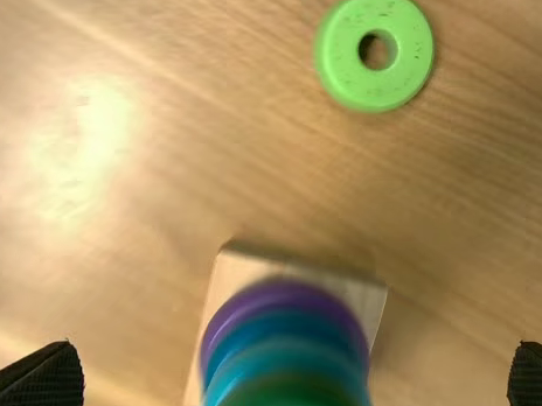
**How much distance separates the camera from the surface at (372, 372) in centimetres? A rough figure will do.**
24 cm

**Please estimate how far the surface at (55, 275) lies from the surface at (89, 372). (Unit: centimetres) A rough figure will do.**
6 cm

**I'd like the distance from the camera to the surface at (486, 326). (Unit: centimetres) A rough figure will do.**
24 cm

